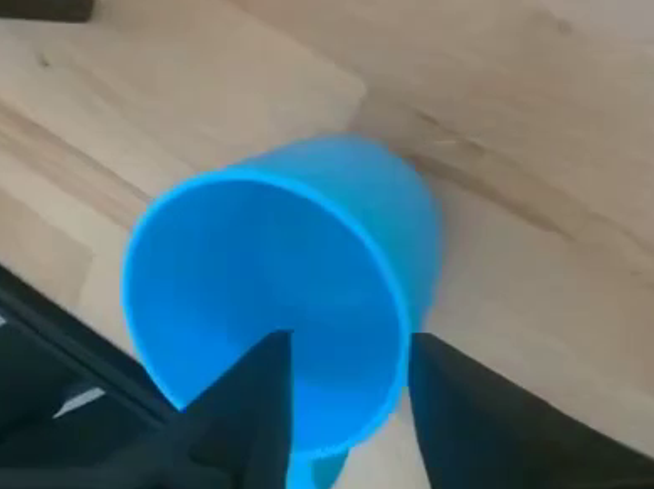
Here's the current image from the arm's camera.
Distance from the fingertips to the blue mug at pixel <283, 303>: 10.3 centimetres.
